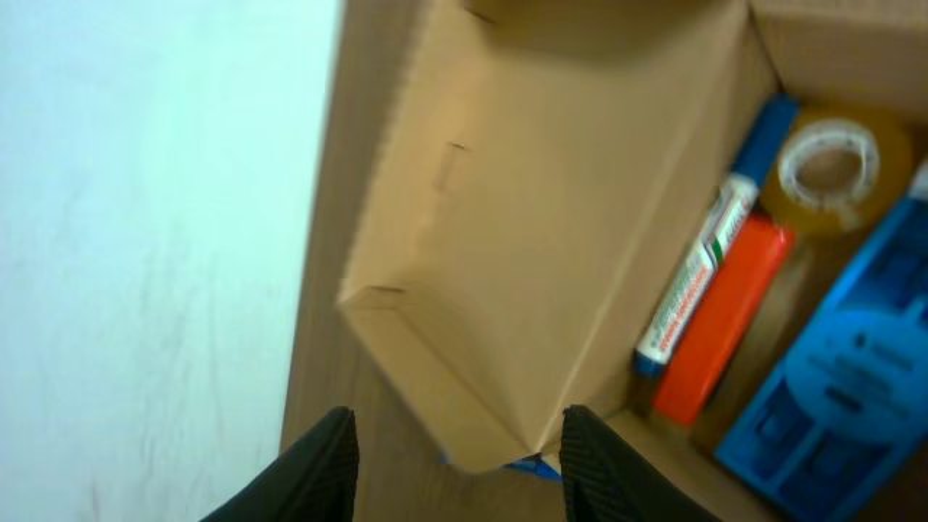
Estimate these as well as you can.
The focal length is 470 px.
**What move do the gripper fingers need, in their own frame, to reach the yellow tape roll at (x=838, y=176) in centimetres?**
right 16.9 cm, up 1.5 cm, forward 13.6 cm

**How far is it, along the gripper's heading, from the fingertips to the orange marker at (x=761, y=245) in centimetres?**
12.0 cm

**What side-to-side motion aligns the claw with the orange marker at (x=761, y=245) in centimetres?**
right 13.3 cm

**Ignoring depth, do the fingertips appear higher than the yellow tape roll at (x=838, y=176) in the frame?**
no

